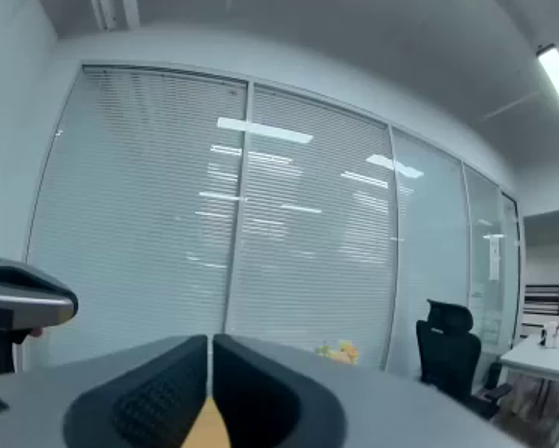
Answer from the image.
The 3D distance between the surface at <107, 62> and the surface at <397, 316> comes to 247.5 cm.
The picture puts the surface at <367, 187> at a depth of 152.8 cm.
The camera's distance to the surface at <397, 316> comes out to 149.3 cm.
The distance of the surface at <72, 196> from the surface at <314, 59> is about 187.0 cm.
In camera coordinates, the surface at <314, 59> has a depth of 155.4 cm.
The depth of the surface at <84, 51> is 88.4 cm.
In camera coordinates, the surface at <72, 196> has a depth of 81.0 cm.
